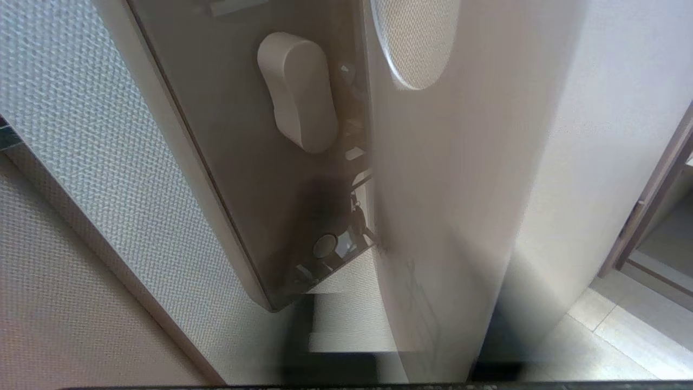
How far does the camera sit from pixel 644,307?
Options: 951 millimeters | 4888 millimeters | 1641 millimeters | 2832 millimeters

951 millimeters

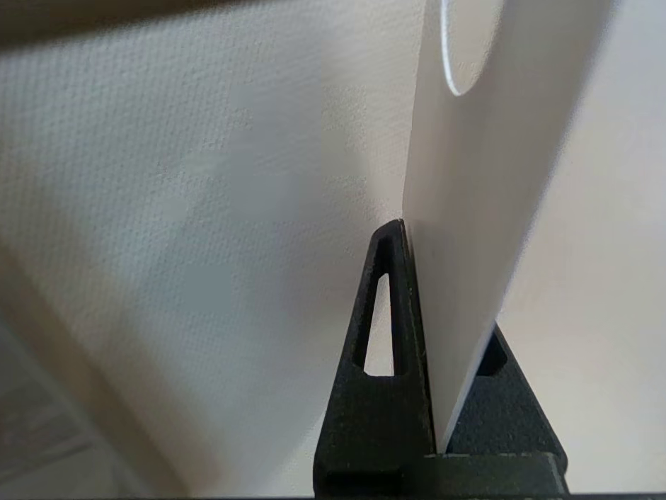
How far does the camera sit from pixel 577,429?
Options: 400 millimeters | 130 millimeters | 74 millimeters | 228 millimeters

400 millimeters

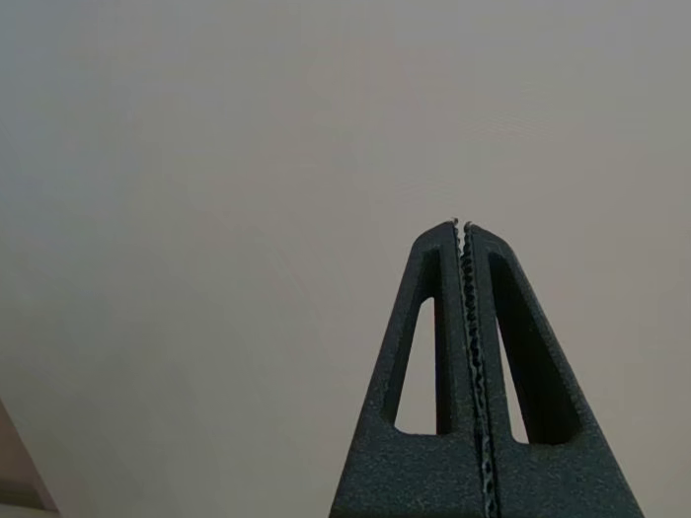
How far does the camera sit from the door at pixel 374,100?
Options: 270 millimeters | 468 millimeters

468 millimeters

